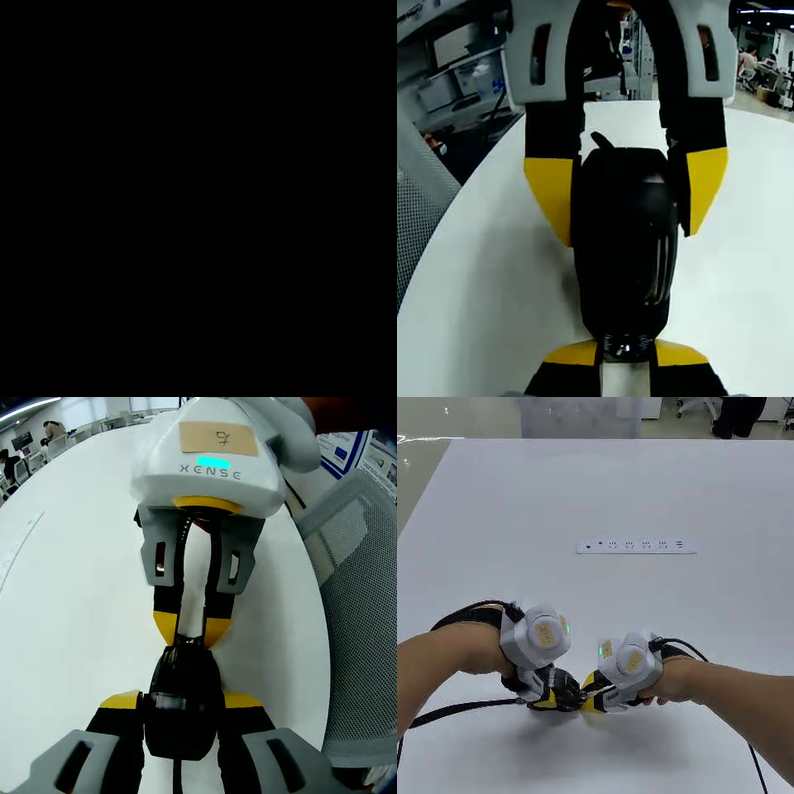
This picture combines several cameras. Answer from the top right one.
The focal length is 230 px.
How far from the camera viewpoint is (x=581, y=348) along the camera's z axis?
0.086 meters

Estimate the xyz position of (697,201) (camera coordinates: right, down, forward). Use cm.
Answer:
(4.7, 0.1, 10.2)

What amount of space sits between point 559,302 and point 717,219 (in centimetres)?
14.6

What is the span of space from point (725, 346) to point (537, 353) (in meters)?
0.114

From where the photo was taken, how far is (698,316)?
12.1 centimetres

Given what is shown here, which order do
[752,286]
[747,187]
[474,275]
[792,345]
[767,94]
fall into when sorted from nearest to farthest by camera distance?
1. [792,345]
2. [752,286]
3. [474,275]
4. [747,187]
5. [767,94]

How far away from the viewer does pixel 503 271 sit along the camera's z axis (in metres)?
0.164

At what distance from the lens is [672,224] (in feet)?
0.297

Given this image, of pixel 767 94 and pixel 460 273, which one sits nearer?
pixel 460 273

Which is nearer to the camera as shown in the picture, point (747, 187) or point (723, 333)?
point (723, 333)

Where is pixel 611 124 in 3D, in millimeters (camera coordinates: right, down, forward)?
(24, -119, 361)

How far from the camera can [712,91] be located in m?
0.081

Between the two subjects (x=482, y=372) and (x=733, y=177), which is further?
(x=733, y=177)

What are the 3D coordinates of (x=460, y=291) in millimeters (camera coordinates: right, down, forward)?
(-109, 68, 152)

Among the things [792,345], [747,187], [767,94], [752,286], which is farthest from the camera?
[767,94]

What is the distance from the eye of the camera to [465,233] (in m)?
0.201

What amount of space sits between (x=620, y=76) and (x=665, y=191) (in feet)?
2.968

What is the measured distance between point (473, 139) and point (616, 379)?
1.489 metres

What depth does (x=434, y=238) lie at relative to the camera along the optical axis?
0.201 meters

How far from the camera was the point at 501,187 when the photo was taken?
25.2 centimetres

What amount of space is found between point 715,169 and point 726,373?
11.4 cm

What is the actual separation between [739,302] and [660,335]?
0.197 ft

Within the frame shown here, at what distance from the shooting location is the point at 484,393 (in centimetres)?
9.2
